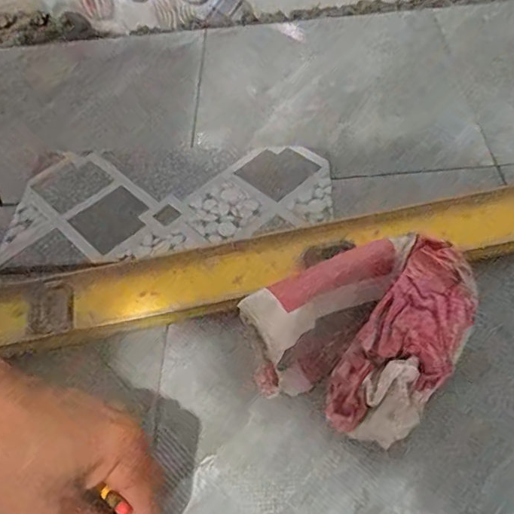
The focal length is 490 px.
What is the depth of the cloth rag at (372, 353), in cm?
32.0
